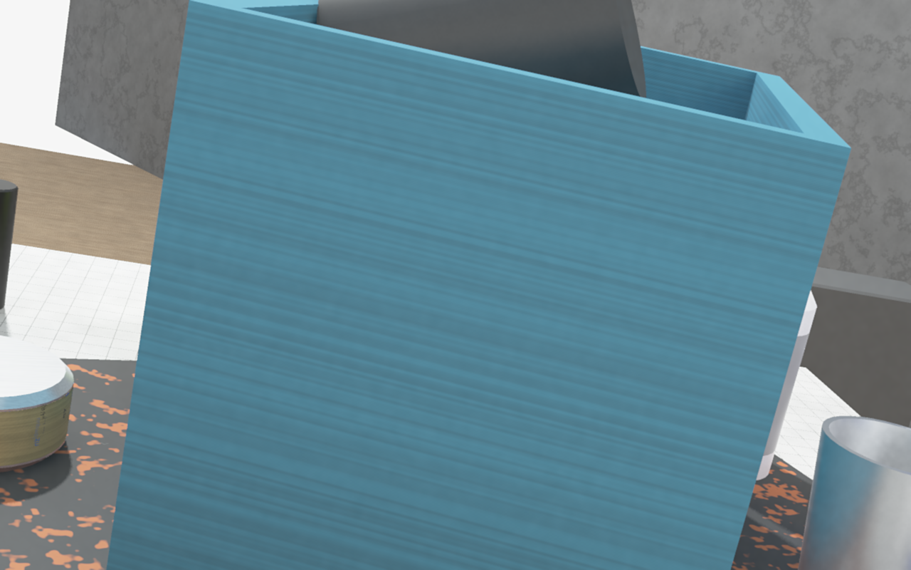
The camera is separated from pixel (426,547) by 16.3 inches.
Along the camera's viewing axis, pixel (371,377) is 15.9 inches out.
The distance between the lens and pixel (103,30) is 199.1 inches.
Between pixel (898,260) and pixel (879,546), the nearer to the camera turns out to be pixel (879,546).
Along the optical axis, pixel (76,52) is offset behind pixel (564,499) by 189.3 inches.
